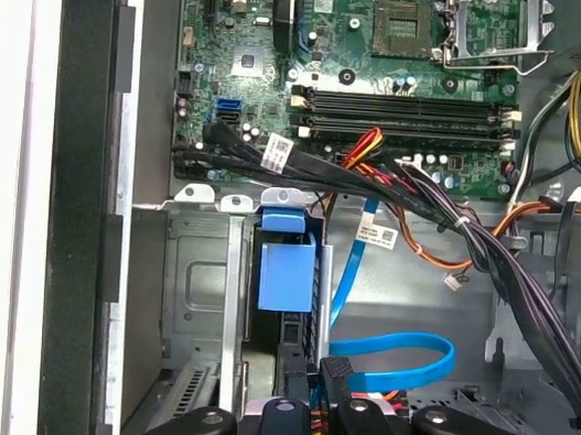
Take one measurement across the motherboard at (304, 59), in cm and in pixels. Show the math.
Real span: about 24.0 cm
Edges: (180, 53), (514, 70)
Span in the image = sqrt((514 - 180)^2 + (70 - 53)^2) = 334 px
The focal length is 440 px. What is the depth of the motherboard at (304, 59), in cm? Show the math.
Distance from the camera = focal length * real span / span in the image = 440 * 24.0 / 334 = 31.6 cm
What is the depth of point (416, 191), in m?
0.259
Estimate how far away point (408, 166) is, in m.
0.285
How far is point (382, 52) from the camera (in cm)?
31.1
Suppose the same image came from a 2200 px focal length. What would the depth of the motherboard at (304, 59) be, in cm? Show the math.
Distance from the camera = focal length * real span / span in the image = 2200 * 24.0 / 334 = 158.1 cm
